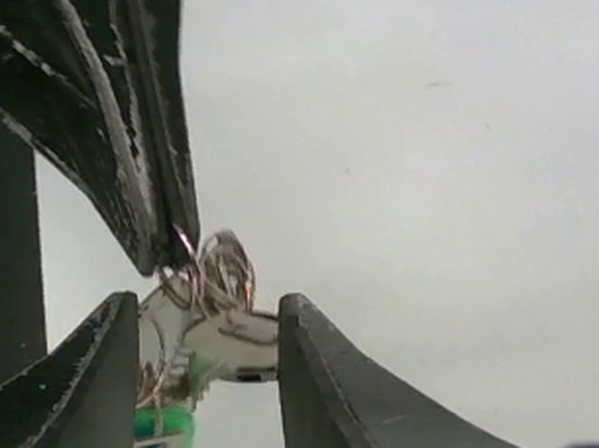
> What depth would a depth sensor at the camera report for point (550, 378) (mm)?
Looking through the camera, point (550, 378) is about 481 mm away.
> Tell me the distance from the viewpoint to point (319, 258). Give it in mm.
The distance between the lens and point (319, 258) is 502 mm.
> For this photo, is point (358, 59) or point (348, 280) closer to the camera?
Comparing point (358, 59) with point (348, 280), the nearer to the camera is point (348, 280).
